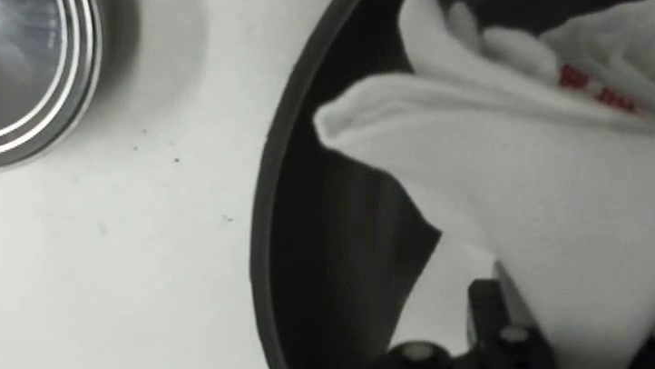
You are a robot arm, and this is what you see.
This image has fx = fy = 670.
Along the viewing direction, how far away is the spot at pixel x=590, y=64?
0.153 m
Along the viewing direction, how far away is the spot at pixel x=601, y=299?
0.131 m
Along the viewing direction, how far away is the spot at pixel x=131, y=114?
0.273 m
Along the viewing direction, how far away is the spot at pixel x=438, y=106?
0.147 m
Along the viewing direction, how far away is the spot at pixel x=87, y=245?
0.296 m
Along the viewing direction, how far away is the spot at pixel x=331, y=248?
0.263 m
